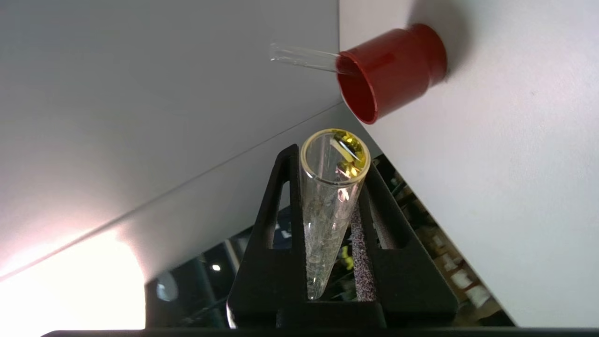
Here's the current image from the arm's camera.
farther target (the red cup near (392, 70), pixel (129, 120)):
pixel (129, 120)
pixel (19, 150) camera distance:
40.4 centimeters
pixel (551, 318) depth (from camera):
34.5 centimeters
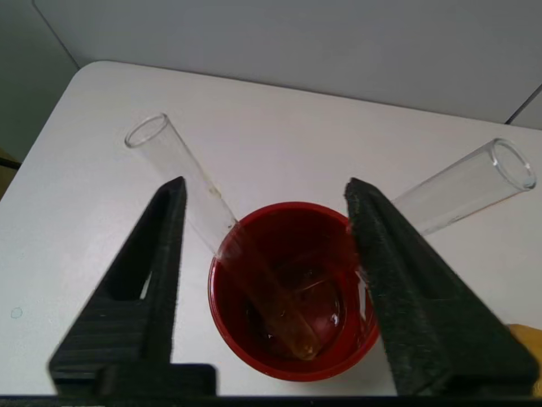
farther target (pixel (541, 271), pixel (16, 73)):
pixel (16, 73)
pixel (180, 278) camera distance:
26.7 centimeters
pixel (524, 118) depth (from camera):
29.9 centimeters
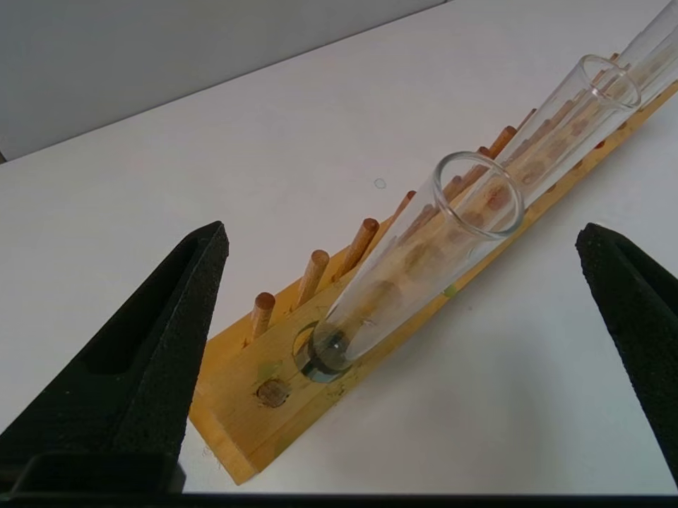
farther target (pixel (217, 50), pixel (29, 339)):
pixel (217, 50)
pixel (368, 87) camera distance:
36.7 centimeters
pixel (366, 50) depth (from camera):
38.9 centimeters
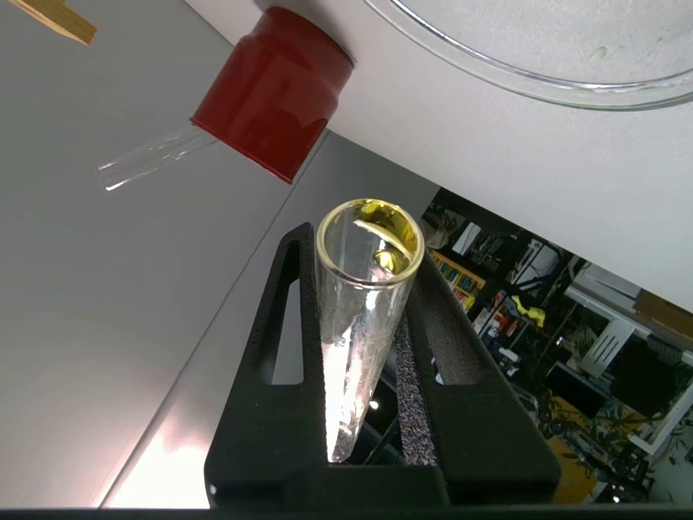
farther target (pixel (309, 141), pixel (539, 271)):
pixel (539, 271)
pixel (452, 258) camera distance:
237.7 centimeters
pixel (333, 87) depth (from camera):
29.9 centimeters
